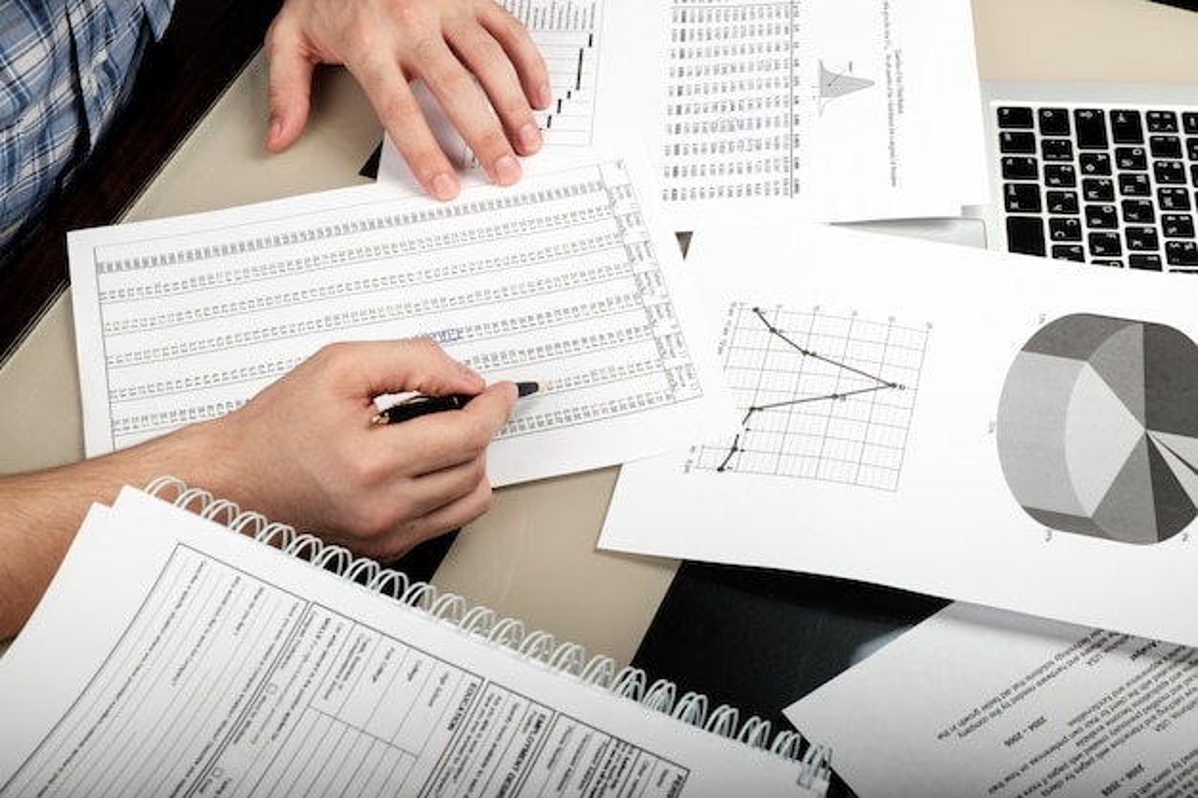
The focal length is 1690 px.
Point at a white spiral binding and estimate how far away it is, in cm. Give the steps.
Pixel: (508, 632)
Endpoints: (152, 483), (829, 770)
Size in the image = sqrt((829 - 152)^2 + (770 - 483)^2) = 735 px
Actual size ≈ 30.1 cm
Distance = focal length * actual size / size in the image = 1690 * 30.1 / 735 = 69.2 cm
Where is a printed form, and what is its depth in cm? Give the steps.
Pixel: (408, 280)
Endpoints: (75, 303), (701, 320)
Size in the image = sqrt((701 - 75)^2 + (320 - 303)^2) = 626 px
Actual size ≈ 29.0 cm
Distance = focal length * actual size / size in the image = 1690 * 29.0 / 626 = 78.3 cm
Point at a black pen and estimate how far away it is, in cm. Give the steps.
Pixel: (437, 404)
Endpoints: (370, 420), (544, 383)
Size in the image = sqrt((544 - 370)^2 + (420 - 383)^2) = 178 px
Actual size ≈ 7.5 cm
Distance = focal length * actual size / size in the image = 1690 * 7.5 / 178 = 71.2 cm
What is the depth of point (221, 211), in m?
0.826
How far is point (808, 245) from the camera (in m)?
0.781
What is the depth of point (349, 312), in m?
0.781
